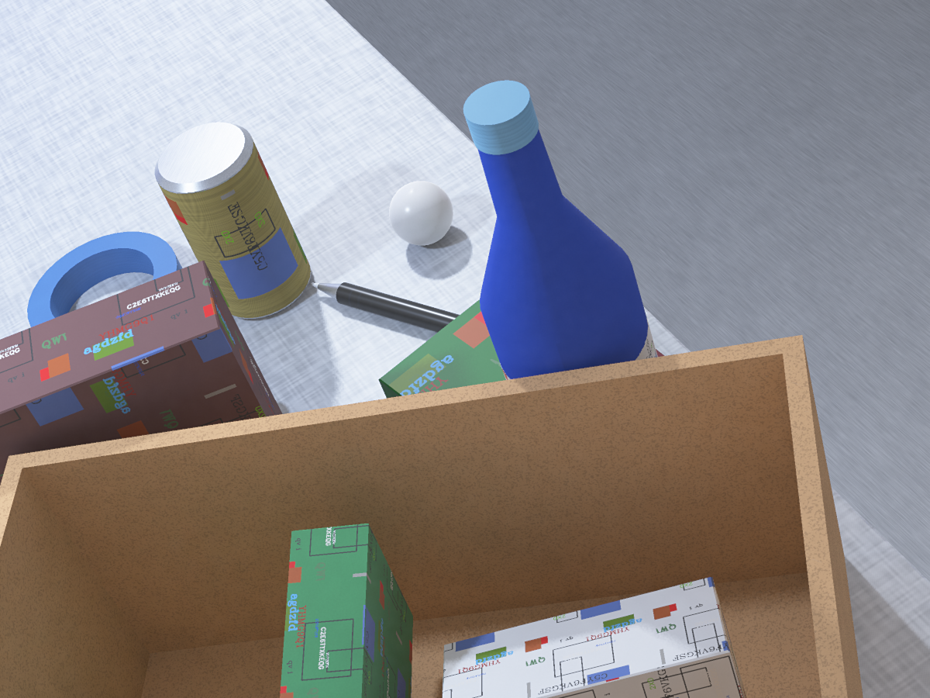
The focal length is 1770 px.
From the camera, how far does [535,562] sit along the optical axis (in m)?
0.925

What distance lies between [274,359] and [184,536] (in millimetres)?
245

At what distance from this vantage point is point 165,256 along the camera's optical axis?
1213mm

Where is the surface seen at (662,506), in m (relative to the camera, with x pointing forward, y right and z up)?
(0.887, 0.099, -0.079)

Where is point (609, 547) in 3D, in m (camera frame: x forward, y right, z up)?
(0.914, 0.075, -0.103)

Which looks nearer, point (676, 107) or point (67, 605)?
point (67, 605)

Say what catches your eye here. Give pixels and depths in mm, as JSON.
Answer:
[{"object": "can", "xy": [233, 218], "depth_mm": 1114}]

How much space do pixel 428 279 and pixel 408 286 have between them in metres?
0.014

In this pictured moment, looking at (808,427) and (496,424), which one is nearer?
(808,427)

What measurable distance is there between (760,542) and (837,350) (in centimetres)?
113.4

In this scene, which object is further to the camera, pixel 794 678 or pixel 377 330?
pixel 377 330

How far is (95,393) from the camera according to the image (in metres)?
0.892

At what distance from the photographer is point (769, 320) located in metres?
2.061

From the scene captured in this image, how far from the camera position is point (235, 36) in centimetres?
142.4

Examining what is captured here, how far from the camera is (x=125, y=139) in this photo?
1.366 metres

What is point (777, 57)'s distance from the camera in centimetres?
238.9

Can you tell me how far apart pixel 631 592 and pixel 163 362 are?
0.275 metres

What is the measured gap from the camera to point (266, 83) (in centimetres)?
136.7
